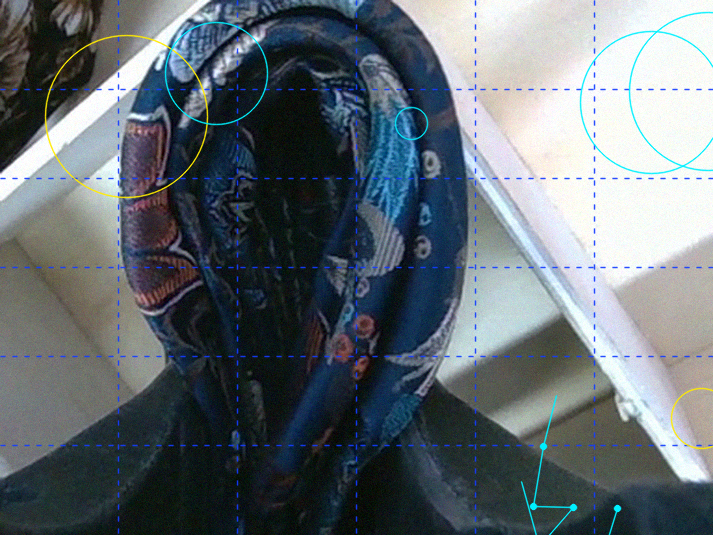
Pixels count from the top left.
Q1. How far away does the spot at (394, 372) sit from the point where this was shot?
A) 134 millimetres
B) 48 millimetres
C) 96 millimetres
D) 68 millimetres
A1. C) 96 millimetres

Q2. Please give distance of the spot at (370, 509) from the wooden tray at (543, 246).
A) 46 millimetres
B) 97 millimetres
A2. A) 46 millimetres

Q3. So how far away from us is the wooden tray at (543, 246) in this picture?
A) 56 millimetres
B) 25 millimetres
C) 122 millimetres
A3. C) 122 millimetres

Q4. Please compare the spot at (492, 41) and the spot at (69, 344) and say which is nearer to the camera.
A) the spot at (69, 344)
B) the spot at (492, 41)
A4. B) the spot at (492, 41)

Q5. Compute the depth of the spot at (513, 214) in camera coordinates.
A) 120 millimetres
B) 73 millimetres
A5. A) 120 millimetres

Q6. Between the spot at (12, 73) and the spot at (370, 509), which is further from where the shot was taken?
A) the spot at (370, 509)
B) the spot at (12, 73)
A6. B) the spot at (12, 73)

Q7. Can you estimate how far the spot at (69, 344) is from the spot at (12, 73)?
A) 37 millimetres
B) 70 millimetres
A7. B) 70 millimetres

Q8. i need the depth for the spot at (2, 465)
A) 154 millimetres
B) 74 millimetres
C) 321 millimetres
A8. A) 154 millimetres

